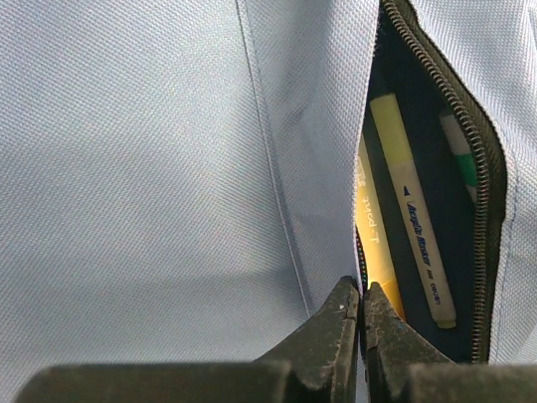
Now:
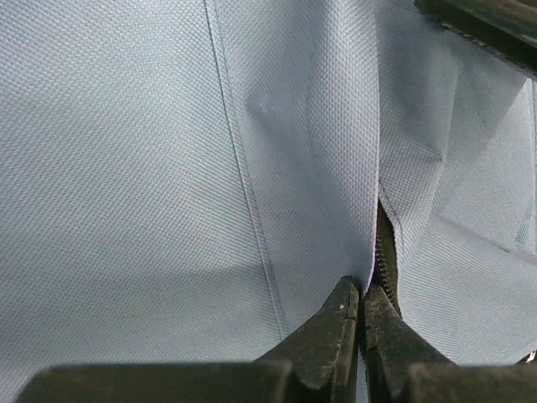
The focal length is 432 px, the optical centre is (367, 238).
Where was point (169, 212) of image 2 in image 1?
[203, 208]
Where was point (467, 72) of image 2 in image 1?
hidden
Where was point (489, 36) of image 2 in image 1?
moved
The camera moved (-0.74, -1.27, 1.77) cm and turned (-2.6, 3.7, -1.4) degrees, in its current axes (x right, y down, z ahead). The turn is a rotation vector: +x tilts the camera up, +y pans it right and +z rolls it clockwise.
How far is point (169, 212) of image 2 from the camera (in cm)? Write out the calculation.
Match in image 1: (203, 208)
Lens distortion: small
Without the rotation = (203, 208) rotated by (2.6, -3.7, 1.4) degrees = (170, 183)
Disparity in y = 183 - 212 = -29 px
Pixels from centre = 183 - 238 = -55 px
Depth = (focal length * move down - pixels from centre * move ahead) / disparity = (432 * (-1.27) - (-55) * 1.77) / (-29) = (-548.64 - (-97.35)) / (-29) = -451.29 / (-29) = 15.6 cm
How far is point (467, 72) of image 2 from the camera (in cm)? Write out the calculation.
Match in image 1: hidden, so can't triangulate
Depth ≈ 19.0 cm
